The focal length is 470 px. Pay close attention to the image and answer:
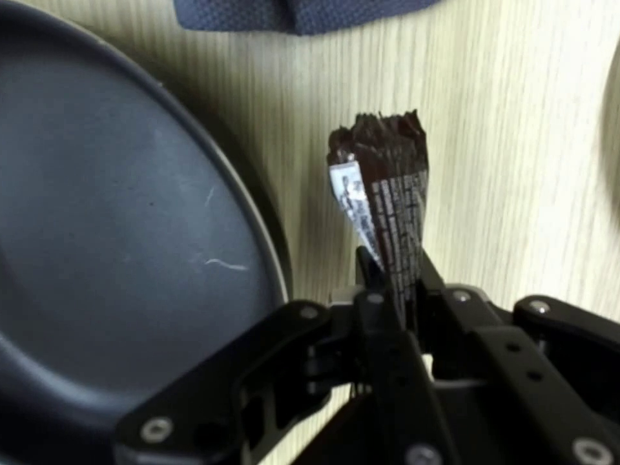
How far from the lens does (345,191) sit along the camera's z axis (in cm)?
13.7

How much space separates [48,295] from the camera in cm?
30.6

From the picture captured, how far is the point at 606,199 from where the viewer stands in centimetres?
22.0

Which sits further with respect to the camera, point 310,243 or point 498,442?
point 310,243

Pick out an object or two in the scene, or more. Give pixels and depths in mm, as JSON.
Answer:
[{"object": "brown wrapper", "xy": [385, 152], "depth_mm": 134}, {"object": "pan", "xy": [102, 213], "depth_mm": 274}]

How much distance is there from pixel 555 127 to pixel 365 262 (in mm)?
120

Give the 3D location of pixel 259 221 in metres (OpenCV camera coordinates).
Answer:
(-0.020, -0.004, 0.190)

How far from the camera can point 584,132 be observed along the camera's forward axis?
0.211m

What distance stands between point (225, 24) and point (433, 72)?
9.3 cm

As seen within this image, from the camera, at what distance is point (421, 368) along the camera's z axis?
94mm

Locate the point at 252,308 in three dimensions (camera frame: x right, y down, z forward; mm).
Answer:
(-33, 44, 273)

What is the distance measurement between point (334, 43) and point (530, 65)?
8.6cm

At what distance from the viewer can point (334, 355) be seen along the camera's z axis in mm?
123

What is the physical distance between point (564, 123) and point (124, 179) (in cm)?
22.3

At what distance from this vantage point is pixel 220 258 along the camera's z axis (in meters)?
0.268

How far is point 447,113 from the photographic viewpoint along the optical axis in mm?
220

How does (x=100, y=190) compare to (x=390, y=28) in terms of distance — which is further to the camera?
(x=100, y=190)

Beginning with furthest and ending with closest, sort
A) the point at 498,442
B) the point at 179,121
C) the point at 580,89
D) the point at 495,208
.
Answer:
the point at 495,208 → the point at 580,89 → the point at 179,121 → the point at 498,442
